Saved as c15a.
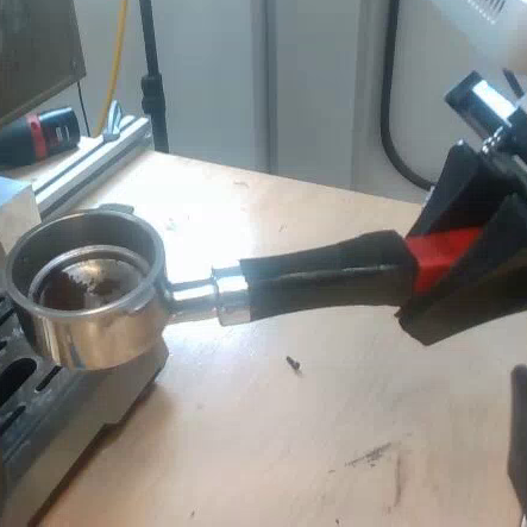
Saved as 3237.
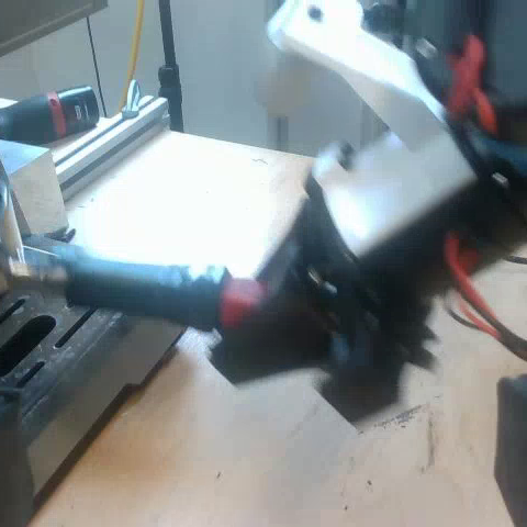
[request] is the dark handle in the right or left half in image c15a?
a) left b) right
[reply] b
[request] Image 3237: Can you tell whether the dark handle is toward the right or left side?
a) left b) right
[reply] a
